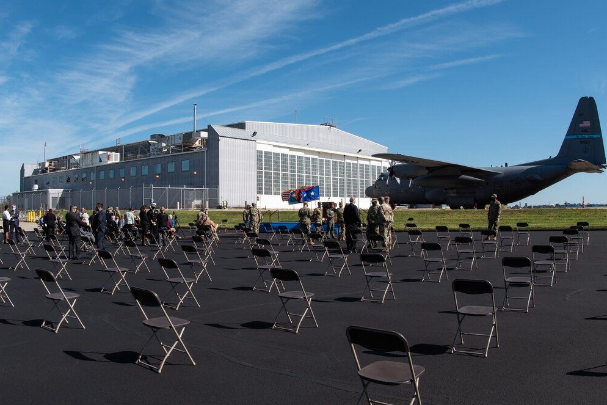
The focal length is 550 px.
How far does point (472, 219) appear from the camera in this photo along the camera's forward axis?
33079 millimetres

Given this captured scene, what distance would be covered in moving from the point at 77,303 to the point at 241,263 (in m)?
7.06

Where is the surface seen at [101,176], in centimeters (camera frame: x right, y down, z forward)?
(-2375, -296, 6283)

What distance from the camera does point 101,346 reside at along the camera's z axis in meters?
7.19

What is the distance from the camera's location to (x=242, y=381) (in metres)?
5.79

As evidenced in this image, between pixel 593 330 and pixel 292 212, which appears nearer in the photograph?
pixel 593 330

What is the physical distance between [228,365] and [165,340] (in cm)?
155

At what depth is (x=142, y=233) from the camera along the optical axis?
23738 mm

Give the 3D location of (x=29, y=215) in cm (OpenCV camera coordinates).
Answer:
(-2122, 107, 4089)

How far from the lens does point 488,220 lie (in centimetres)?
2352

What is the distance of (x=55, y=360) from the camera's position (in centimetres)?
649

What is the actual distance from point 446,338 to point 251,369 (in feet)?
9.57

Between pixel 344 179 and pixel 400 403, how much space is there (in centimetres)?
6103

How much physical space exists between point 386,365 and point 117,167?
199ft

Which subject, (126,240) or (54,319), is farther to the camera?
(126,240)

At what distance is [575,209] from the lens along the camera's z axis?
119 ft

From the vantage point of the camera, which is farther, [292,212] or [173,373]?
[292,212]

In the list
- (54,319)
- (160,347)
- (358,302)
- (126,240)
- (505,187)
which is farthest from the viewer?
(505,187)

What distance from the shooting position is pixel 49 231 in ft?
73.1

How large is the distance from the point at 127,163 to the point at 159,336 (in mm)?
55483

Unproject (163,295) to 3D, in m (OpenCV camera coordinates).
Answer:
(-2.96, 1.95, 11.34)

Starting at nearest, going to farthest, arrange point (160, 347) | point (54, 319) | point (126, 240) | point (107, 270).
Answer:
point (160, 347)
point (54, 319)
point (107, 270)
point (126, 240)

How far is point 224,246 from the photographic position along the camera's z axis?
2242 cm
